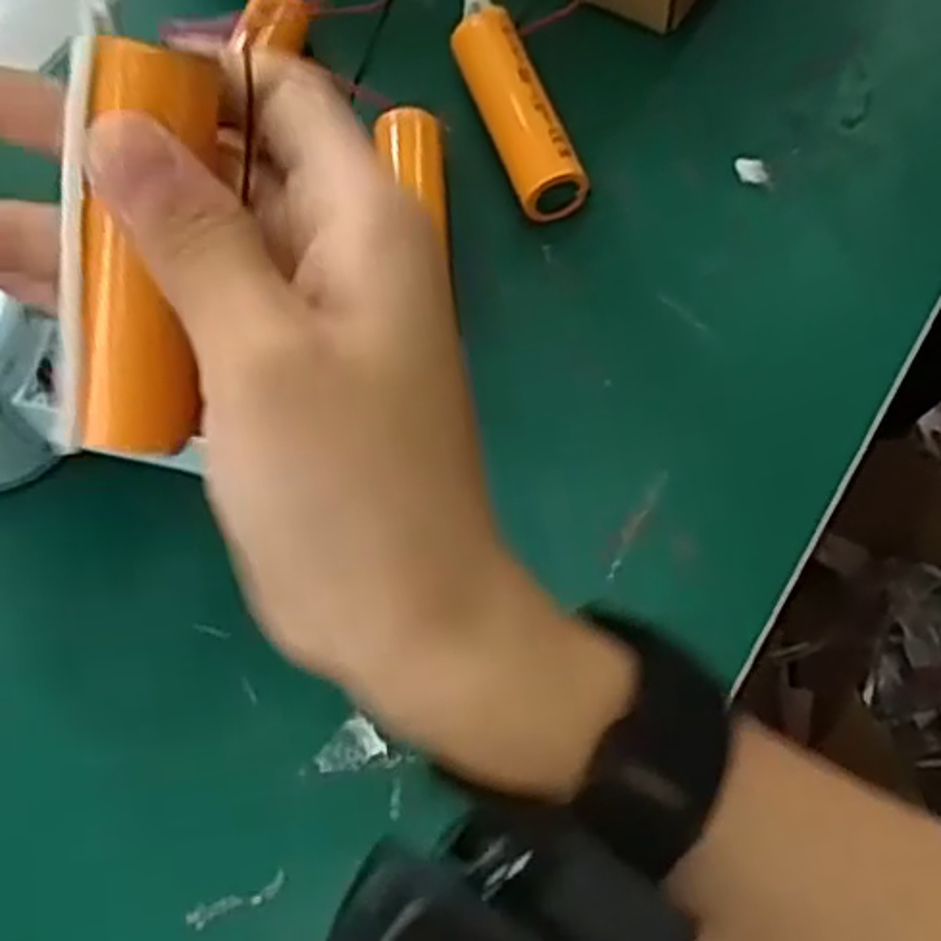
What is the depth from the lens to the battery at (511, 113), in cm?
36.3
